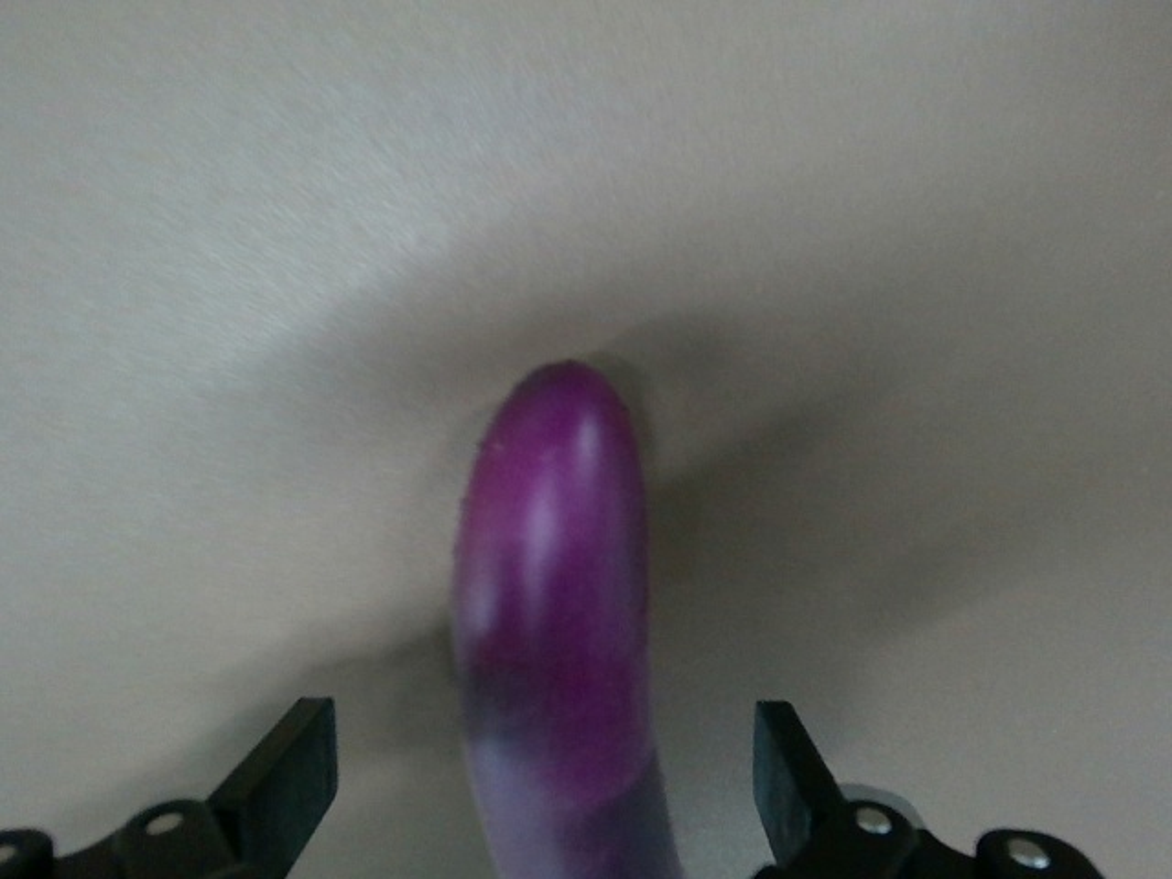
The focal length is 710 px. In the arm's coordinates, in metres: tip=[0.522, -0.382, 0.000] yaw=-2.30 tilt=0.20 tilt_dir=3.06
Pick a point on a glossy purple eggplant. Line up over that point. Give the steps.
Glossy purple eggplant: at (552, 550)
Where the gripper would land: (547, 715)
Offset right in the image ~ 0.001 m
Offset up in the image ~ 0.052 m
Image right, in the arm's axes = (cos(yaw), sin(yaw)) = (cos(-2.30), sin(-2.30)) = (-0.666, -0.746)
Image up, in the arm's axes = (-sin(yaw), cos(yaw)) = (0.746, -0.666)
Move = offset right * image right + offset up * image up = 0.001 * (-0.666, -0.746) + 0.052 * (0.746, -0.666) = (0.038, -0.035) m
New position = tip + move = (0.522, -0.382) + (0.038, -0.035) = (0.560, -0.417) m
Length of the move = sqrt(0.038**2 + (-0.035)**2) = 0.052 m
Lined up to begin with (within 0.02 m)? 0.052 >= 0.02, so no
